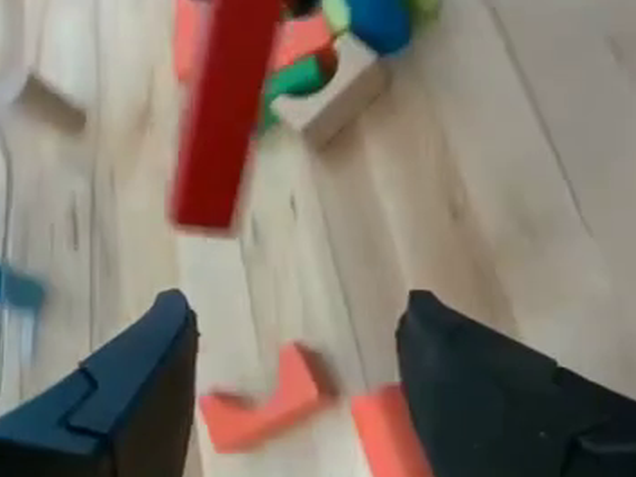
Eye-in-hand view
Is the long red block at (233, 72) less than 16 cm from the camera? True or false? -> true
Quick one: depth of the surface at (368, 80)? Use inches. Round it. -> 13 in
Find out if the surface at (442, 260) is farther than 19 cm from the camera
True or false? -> true
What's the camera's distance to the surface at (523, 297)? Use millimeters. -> 289 mm
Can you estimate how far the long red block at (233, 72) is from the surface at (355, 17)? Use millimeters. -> 235 mm
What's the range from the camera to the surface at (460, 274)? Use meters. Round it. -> 0.30 m
